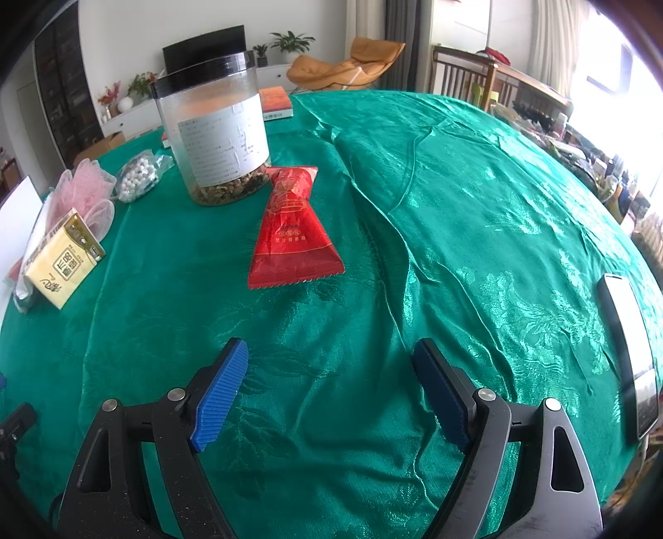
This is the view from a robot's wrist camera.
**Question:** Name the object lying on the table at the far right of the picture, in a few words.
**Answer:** A smartphone

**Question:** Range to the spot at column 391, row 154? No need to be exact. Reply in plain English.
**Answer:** I'd say 23 cm.

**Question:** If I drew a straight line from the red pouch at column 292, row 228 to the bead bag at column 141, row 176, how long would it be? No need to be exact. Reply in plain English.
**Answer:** It comes to 19 cm.

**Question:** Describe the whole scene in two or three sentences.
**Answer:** A two-jawed gripper reaches over a table covered with a shiny green patterned cloth, where a red packet, a clear jar with a white label, a small yellowish box and a phone are lying. In the background is a bright room with a tan leather chair, a dark screen, potted plants and curtains.

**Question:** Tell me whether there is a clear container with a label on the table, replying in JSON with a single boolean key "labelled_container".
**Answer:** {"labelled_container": true}

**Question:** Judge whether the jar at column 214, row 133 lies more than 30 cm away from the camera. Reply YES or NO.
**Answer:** NO

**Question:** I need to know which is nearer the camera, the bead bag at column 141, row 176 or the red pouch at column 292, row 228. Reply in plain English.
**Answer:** The red pouch is closest.

